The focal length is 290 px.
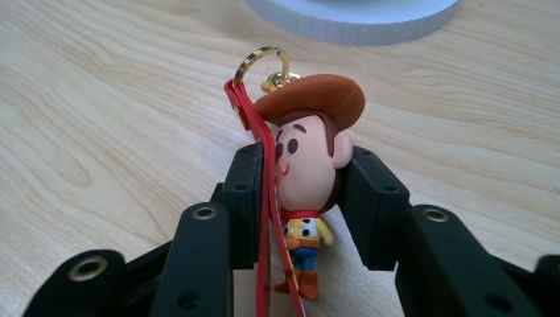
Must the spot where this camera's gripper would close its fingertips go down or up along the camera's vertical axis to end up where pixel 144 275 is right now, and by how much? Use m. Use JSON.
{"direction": "down", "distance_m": 0.020}

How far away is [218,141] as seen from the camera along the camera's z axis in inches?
5.54

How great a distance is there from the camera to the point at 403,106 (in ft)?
0.507

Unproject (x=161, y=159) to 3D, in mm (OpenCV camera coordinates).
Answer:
(-55, 0, 135)

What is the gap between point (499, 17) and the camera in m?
0.201

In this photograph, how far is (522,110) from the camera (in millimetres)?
155

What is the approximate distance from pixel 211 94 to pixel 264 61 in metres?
0.039

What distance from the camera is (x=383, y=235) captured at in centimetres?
7.6

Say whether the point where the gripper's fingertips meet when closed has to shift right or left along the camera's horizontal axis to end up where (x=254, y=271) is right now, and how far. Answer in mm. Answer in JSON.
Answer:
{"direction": "left", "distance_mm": 17}

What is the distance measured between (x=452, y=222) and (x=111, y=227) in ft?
0.397

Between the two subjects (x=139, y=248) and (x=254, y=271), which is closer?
(x=254, y=271)

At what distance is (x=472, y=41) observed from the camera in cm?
18.6

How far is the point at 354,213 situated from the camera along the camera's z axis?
87 mm

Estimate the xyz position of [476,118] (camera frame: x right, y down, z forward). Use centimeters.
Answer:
(10.4, -2.1, 15.1)

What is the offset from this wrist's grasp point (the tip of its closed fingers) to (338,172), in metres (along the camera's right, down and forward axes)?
(0.010, -0.002, -0.019)

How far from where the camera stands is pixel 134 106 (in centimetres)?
15.2

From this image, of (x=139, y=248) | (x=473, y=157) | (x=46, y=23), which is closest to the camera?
(x=139, y=248)

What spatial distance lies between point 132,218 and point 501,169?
0.551ft

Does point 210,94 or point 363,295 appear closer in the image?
point 363,295

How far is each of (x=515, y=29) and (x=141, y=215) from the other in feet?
0.840

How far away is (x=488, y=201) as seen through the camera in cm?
12.6

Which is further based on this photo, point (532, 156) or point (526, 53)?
point (526, 53)

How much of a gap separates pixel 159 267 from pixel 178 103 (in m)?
0.105

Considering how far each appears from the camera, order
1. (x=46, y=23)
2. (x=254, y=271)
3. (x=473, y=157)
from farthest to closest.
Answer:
(x=46, y=23)
(x=473, y=157)
(x=254, y=271)

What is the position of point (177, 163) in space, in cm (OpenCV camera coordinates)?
(-4.8, 0.2, 13.4)

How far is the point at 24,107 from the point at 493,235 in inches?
9.19

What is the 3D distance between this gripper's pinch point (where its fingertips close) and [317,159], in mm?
23
